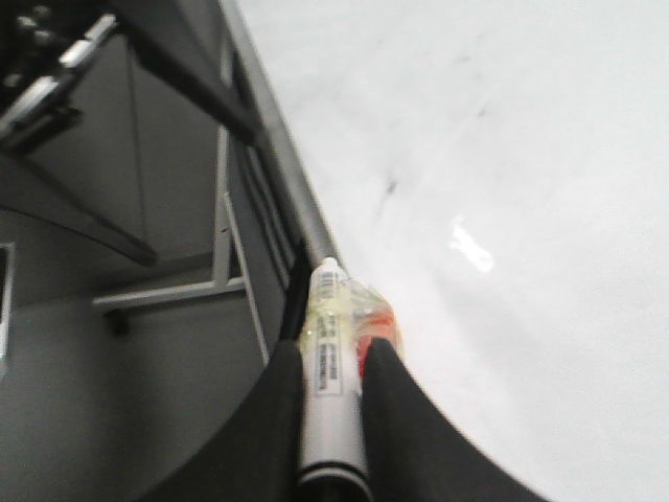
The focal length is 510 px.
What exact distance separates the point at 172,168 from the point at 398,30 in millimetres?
749

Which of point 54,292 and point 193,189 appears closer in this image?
point 193,189

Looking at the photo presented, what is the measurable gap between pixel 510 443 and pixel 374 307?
0.320ft

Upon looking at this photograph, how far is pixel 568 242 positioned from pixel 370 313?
4.91 inches

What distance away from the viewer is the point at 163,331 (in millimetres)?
1307

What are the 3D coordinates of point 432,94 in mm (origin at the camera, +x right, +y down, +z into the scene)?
(67, -105, 370)

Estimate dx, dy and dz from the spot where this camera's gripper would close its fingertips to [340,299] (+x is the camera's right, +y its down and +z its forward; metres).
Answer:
(0.000, -0.017, 0.007)

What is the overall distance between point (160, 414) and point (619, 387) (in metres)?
1.13

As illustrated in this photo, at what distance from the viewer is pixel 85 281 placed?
1263 mm

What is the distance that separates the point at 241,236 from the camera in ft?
2.83

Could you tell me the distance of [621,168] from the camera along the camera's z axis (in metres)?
0.27

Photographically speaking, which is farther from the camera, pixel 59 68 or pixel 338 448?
pixel 59 68

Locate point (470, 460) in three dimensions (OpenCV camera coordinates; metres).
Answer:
(0.018, 0.030, 0.069)

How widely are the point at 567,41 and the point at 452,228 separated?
0.439 feet

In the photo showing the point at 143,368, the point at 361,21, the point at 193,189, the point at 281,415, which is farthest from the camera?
the point at 143,368

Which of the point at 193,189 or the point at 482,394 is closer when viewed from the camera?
the point at 482,394

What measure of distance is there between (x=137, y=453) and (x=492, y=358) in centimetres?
106.9

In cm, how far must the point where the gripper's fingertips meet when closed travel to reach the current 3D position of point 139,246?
14.9

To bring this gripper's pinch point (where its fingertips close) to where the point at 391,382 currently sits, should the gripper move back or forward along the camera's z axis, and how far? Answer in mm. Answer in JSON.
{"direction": "back", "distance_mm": 26}

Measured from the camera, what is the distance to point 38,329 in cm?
127.3

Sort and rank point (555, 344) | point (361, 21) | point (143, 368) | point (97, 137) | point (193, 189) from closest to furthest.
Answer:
point (555, 344) < point (361, 21) < point (97, 137) < point (193, 189) < point (143, 368)

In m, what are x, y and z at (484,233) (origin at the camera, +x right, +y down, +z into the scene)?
(0.086, -0.004, 0.302)

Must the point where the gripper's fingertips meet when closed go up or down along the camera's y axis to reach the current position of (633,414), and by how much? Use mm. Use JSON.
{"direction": "down", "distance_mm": 45}

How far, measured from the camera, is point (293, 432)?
0.08m

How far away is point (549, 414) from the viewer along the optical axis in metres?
0.25

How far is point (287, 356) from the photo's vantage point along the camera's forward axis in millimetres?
102

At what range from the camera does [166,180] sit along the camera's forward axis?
1.08 m
